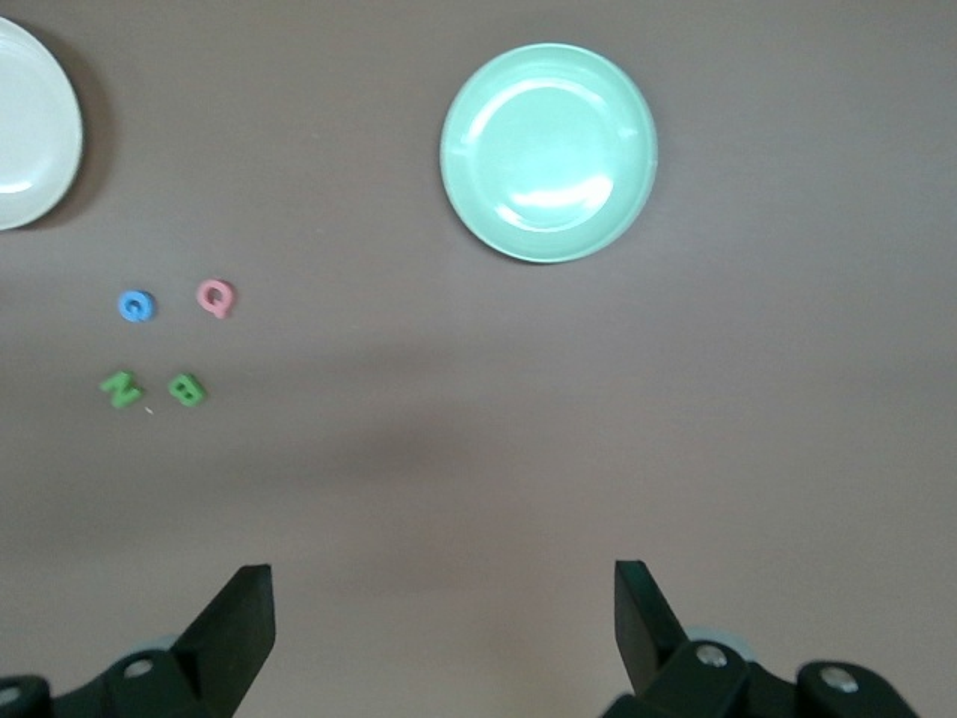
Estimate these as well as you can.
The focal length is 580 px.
- Determine whether the plate at (549, 141) is narrower than 0.4 m. (Y/N)
= Y.
- I'd like the distance from the camera to the plate at (549, 141). Use metres. Leave out the unit.
= 0.553
